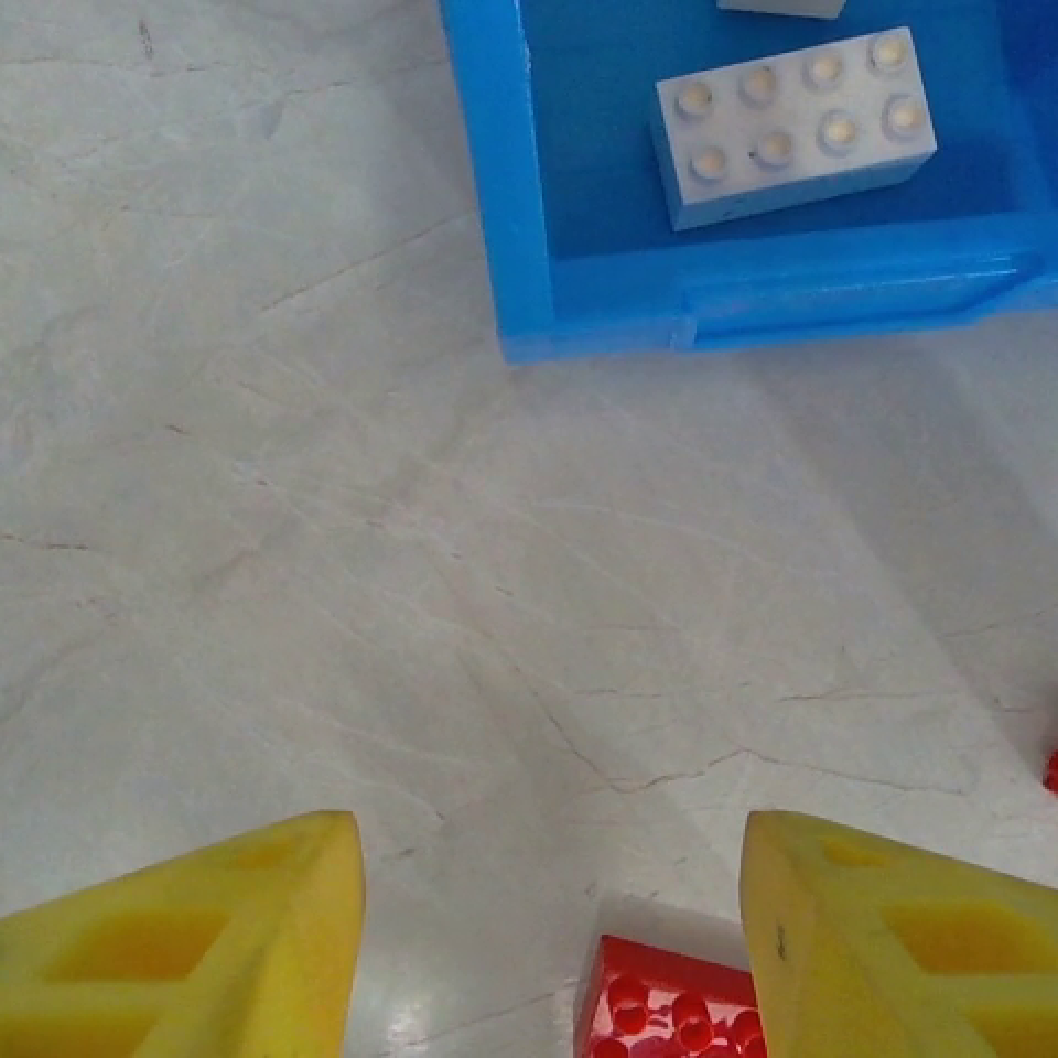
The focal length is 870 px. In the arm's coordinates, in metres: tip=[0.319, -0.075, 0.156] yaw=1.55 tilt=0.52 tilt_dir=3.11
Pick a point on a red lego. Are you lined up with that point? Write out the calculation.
Red lego: at (671, 1019)
Going straight down, the gripper lands at: (545, 700)
Offset right in the image ≈ 0.030 m
Offset up in the image ≈ -0.075 m
Image right, in the arm's axes = (cos(yaw), sin(yaw)) = (cos(1.55), sin(1.55)) = (0.021, 1.000)
Image up, in the arm's axes = (-sin(yaw), cos(yaw)) = (-1.000, 0.021)
Move = offset right · image right + offset up · image up = 0.030 · (0.021, 1.000) + (-0.075) · (-1.000, 0.021) = (0.076, 0.028) m
New position = tip + move = (0.319, -0.075) + (0.076, 0.028) = (0.395, -0.047) m
Distance to move = √(0.076² + 0.028²) = 0.081 m
Lined up (within 0.02 m)? 0.081 ≥ 0.02, so no
